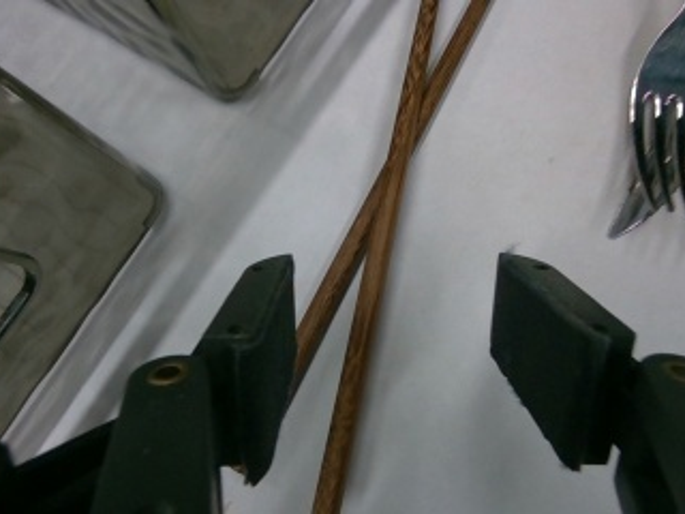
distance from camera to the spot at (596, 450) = 7.3 centimetres
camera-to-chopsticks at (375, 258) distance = 14.2 centimetres
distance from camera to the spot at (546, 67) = 14.9 centimetres
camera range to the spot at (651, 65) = 13.8 centimetres
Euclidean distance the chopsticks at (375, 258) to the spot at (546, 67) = 8.4 centimetres
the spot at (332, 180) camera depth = 15.0 centimetres
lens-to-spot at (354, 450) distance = 13.5 centimetres
